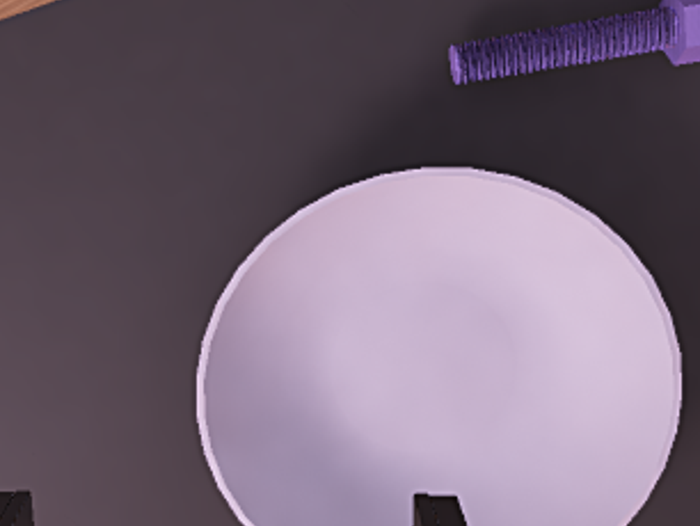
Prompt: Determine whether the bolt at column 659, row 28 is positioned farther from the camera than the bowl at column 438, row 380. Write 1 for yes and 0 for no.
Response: 0

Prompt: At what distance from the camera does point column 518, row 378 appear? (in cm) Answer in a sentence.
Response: In this image, the depth of point column 518, row 378 is roughly 39.1cm.

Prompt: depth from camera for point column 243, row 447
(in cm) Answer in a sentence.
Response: Point column 243, row 447 sits 37.1cm from the camera.

